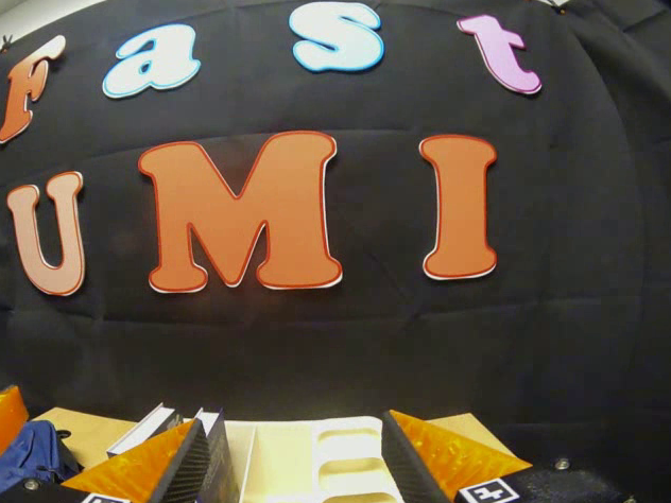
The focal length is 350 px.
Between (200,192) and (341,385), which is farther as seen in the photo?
(341,385)

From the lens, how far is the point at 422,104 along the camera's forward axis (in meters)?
0.588

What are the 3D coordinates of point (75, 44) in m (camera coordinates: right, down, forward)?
(-0.613, -0.631, 0.520)

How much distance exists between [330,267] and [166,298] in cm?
32.0

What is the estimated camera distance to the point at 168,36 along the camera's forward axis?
0.542 meters

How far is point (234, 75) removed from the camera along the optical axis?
556 mm

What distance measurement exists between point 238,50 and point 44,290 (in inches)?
29.06

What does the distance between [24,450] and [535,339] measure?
3.397 feet

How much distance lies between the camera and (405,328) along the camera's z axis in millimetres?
637

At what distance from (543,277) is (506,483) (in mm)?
713

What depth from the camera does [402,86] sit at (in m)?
0.582

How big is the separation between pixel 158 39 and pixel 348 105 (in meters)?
0.459

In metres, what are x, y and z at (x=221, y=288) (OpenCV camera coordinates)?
(-0.206, 0.075, 0.593)

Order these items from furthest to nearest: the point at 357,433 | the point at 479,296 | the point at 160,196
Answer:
the point at 479,296 > the point at 160,196 > the point at 357,433

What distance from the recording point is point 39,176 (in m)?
0.536

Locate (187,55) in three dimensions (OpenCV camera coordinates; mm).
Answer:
(-278, -466, 547)

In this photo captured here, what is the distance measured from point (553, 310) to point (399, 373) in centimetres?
39.4

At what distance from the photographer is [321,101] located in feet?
1.869

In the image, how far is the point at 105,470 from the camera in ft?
0.234

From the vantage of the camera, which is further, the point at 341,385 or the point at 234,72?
the point at 341,385

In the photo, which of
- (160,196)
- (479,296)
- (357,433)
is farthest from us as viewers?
(479,296)

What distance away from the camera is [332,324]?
622 millimetres
